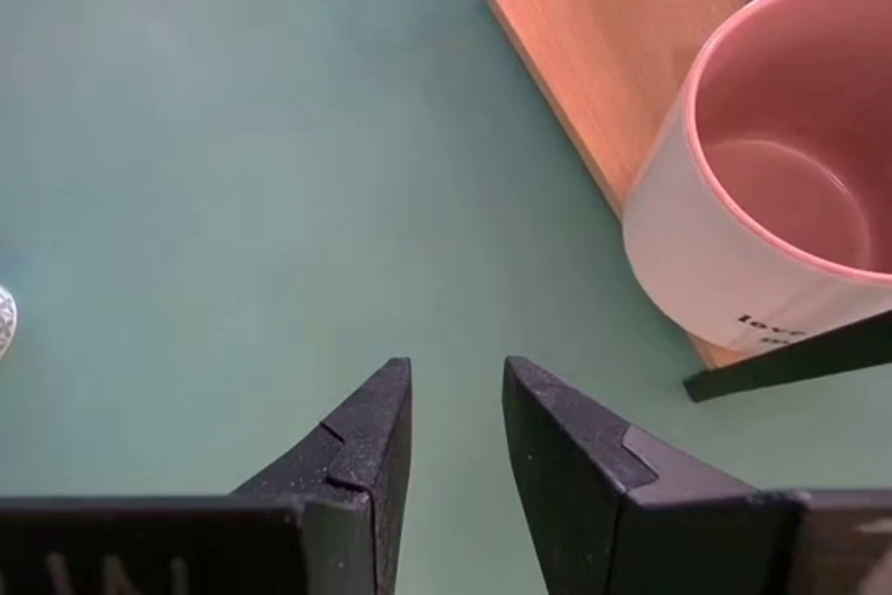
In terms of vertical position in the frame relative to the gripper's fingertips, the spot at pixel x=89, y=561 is further down.
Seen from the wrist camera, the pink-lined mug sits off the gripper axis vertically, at 0.4 inches up.
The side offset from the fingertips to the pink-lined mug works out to 5.4 inches right.
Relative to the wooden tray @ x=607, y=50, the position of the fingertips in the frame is lower.
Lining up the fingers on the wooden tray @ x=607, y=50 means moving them 3.4 inches right and 3.0 inches up.
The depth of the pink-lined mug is 8.5 inches.
